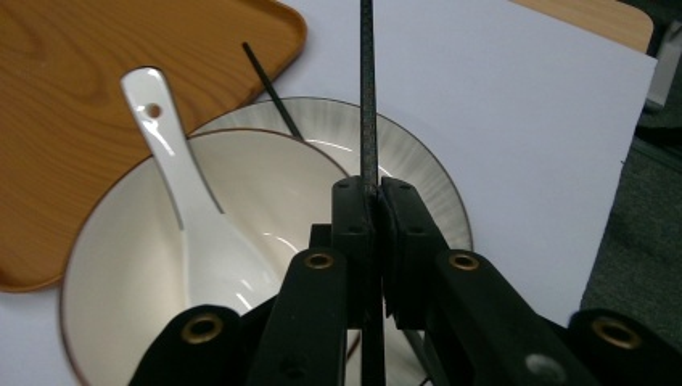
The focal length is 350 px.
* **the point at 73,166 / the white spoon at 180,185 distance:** 5.2 in
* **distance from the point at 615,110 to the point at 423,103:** 5.6 in
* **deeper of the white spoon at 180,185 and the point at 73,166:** the point at 73,166
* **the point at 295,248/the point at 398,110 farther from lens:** the point at 398,110
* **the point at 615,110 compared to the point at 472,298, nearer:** the point at 472,298
